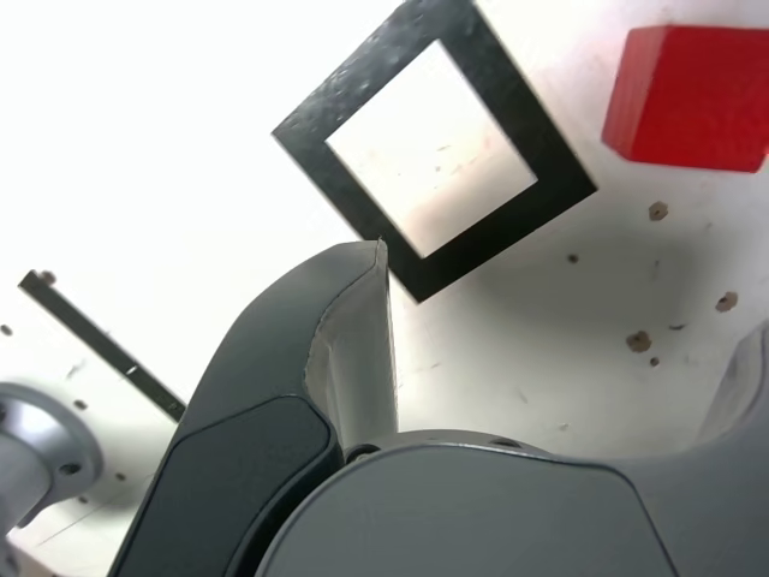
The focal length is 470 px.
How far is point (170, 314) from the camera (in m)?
0.268
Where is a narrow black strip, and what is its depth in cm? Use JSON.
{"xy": [102, 343], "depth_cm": 28.8}
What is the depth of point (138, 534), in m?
0.059
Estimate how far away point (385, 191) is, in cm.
21.2
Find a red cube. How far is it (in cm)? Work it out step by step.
Location: (691, 97)
Edges: (684, 167), (691, 25)
Size in pixels = √((691 − 684)² + (167 − 25)²) = 142 px
Real size ≈ 4.0 cm
Distance from the camera = focal length × real size ÷ size in pixels = 470 × 4.0 ÷ 142 = 13.2 cm
